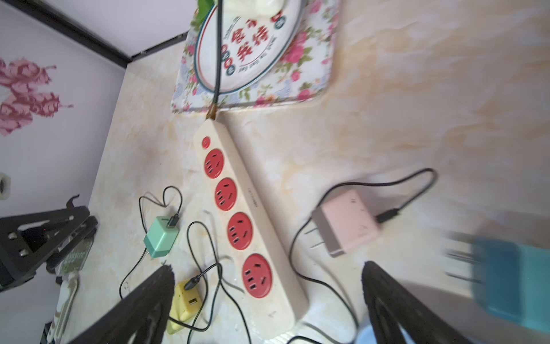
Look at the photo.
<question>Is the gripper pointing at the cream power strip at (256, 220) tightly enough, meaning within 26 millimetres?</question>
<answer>No</answer>
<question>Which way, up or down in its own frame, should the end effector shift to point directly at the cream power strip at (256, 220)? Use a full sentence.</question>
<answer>In the gripper frame, pointing straight at the cream power strip at (256, 220) requires the gripper to move down.</answer>
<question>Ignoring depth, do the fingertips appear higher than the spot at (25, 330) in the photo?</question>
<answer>Yes.</answer>
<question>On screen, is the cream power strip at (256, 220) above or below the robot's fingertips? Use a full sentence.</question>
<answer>The cream power strip at (256, 220) appears above the robot's fingertips in the picture.</answer>
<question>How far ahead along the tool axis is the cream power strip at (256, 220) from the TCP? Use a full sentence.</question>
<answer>For the fingertips to be even with the cream power strip at (256, 220), the arm must advance 10 centimetres.</answer>
